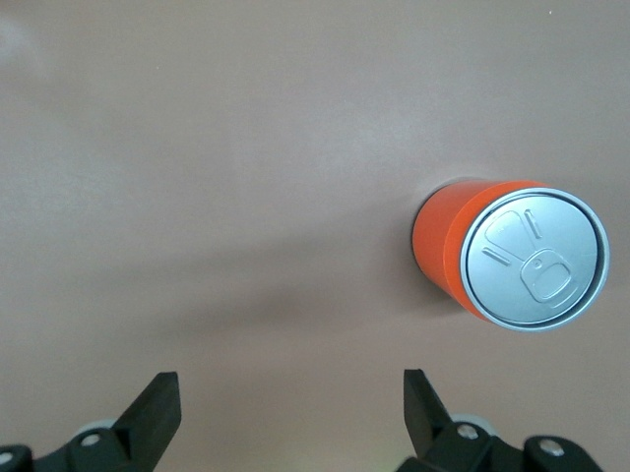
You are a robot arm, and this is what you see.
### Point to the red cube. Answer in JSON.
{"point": null}

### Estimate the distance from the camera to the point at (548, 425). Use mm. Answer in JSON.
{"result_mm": 667}

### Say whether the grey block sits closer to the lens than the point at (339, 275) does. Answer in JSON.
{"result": null}

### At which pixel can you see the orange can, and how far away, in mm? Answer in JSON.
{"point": [511, 258], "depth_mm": 421}

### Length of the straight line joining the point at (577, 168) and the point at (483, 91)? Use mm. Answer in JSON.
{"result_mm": 195}

